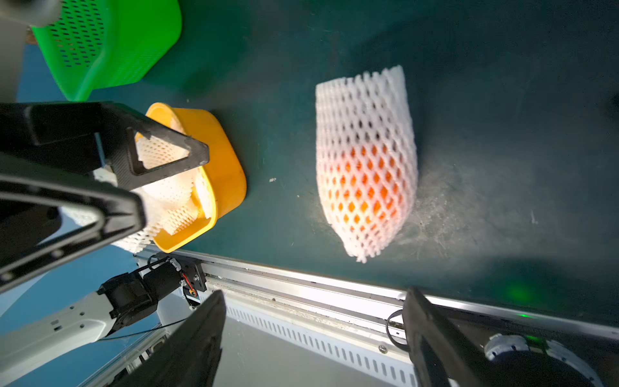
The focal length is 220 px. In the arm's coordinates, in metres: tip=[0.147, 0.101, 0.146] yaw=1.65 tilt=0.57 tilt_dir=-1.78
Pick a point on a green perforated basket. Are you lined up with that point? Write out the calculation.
Green perforated basket: at (106, 41)
Where the gripper would land: (367, 226)
Offset right in the image ≈ -0.278 m
Offset up in the image ≈ 0.138 m
Image right, in the arm's axes = (cos(yaw), sin(yaw)) = (cos(1.65), sin(1.65)) = (-0.079, 0.997)
Image up, in the arm's axes = (-sin(yaw), cos(yaw)) = (-0.997, -0.079)
Move = offset right × image right + offset up × image up = -0.278 × (-0.079, 0.997) + 0.138 × (-0.997, -0.079) = (-0.116, -0.288) m
New position = tip + move = (0.147, 0.101) + (-0.116, -0.288) = (0.031, -0.187) m
Length of the move = √((-0.116)² + (-0.288)²) = 0.310 m
Lined up (within 0.02 m)? 0.310 ≥ 0.02, so no
